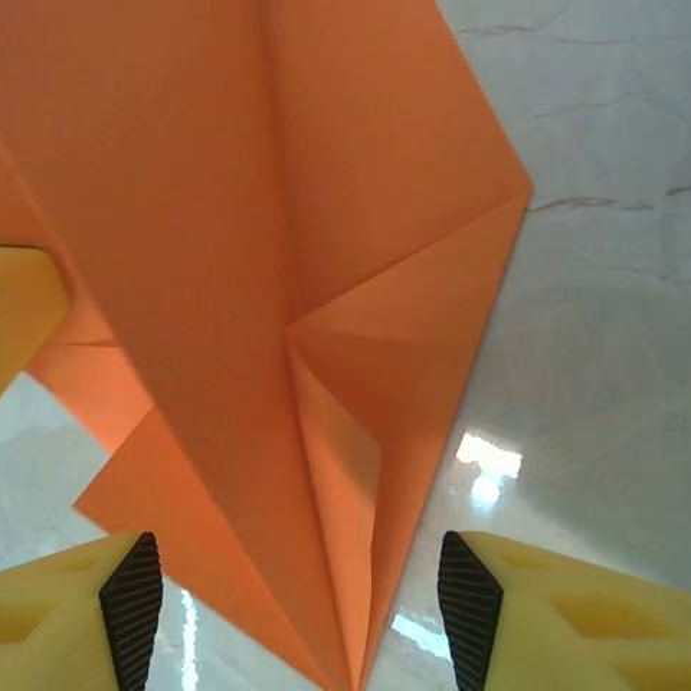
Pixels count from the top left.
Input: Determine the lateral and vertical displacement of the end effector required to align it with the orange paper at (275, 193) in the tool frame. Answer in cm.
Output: 0.5 to the left, 4.9 up
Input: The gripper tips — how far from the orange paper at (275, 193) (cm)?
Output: 7.2
